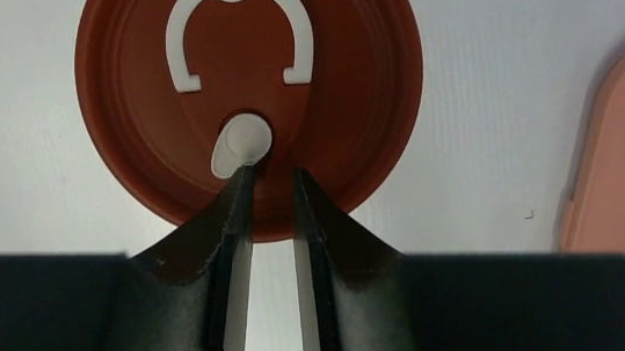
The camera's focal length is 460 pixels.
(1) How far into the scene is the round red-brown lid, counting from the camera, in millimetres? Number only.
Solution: 151
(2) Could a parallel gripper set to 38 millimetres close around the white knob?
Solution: Yep.
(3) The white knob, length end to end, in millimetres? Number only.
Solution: 26
